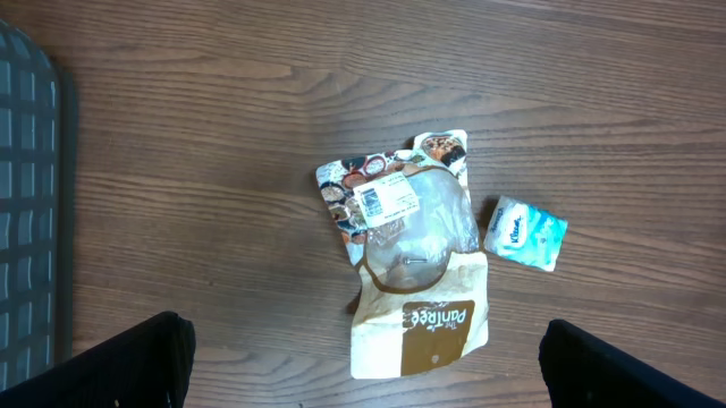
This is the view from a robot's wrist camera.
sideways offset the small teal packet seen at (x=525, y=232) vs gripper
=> 14.6cm right, more or less.
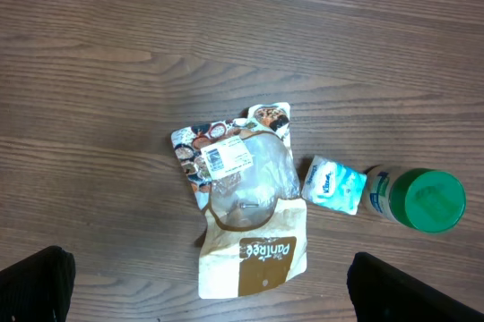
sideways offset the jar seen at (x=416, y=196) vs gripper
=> 21.1cm right, more or less.
